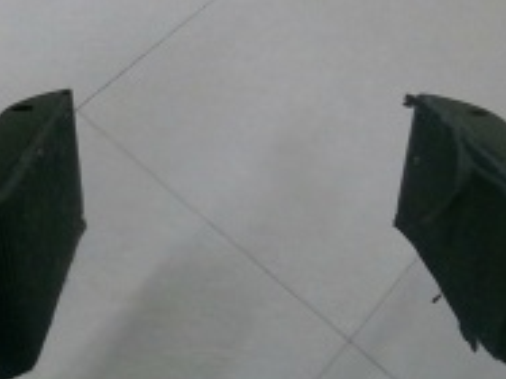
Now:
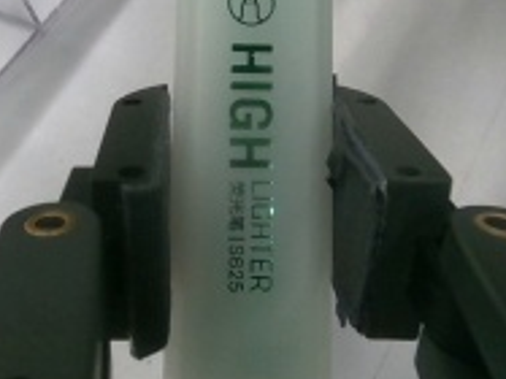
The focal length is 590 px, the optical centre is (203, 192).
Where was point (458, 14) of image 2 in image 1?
out of view
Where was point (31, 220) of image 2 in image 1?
on the gripper
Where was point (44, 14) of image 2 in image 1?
out of view
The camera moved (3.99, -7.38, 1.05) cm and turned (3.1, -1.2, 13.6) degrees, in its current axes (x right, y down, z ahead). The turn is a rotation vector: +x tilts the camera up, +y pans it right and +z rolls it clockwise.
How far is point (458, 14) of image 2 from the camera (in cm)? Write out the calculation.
Match in image 1: out of view, so can't triangulate
Depth by eye ≈ 19.2 cm
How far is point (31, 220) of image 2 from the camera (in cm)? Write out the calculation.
Match in image 1: it moves with the camera, so can't triangulate
Depth by eye ≈ 7.6 cm
